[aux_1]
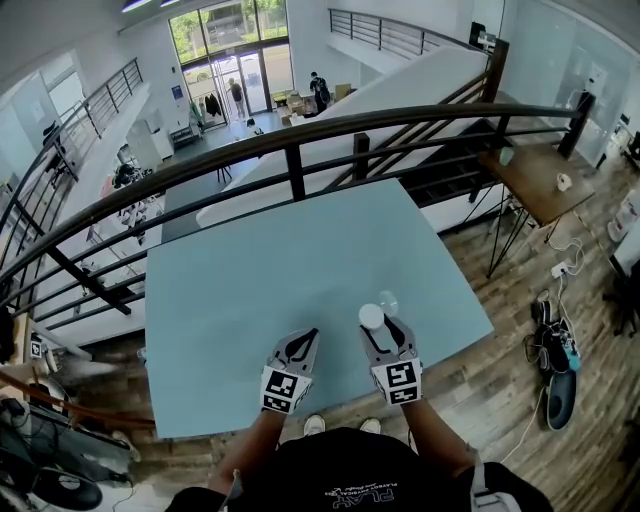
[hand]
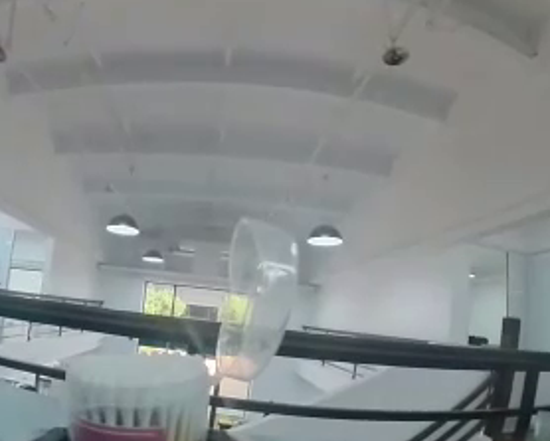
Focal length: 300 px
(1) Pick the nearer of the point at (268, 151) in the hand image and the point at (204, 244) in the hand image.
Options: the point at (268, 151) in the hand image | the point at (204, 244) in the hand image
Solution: the point at (268, 151) in the hand image
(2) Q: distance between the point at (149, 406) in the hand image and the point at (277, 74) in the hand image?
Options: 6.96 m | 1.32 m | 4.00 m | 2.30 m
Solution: 4.00 m
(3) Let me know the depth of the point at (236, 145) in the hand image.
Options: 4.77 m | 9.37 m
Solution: 4.77 m
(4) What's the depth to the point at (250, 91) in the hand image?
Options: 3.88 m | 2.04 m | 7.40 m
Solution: 3.88 m
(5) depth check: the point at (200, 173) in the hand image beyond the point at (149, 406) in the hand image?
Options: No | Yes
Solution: Yes
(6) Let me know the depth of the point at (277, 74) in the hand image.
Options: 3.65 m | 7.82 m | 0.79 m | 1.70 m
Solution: 3.65 m
